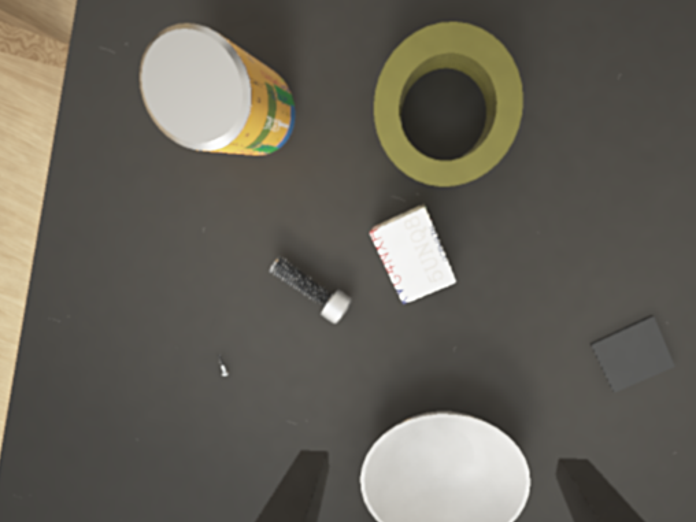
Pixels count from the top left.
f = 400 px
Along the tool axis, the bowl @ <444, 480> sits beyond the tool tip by 30 cm.
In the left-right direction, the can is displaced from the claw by 14 cm left.
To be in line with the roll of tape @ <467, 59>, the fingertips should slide 4 cm right.
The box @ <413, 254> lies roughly 28 cm from the fingertips.
